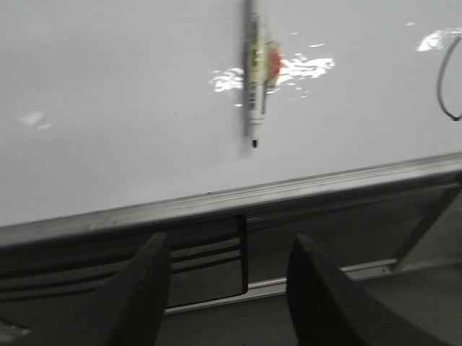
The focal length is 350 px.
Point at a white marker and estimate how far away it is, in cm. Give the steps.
Position in the image: (257, 57)
Edges: (247, 73), (266, 73)
Apparent span = 266 - 247 = 19 px
True span: about 1.6 cm
Distance = focal length * true span / apparent span = 350 * 1.6 / 19 = 29.5 cm
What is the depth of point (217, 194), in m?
0.338
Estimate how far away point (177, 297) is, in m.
0.622
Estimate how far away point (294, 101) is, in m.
0.325
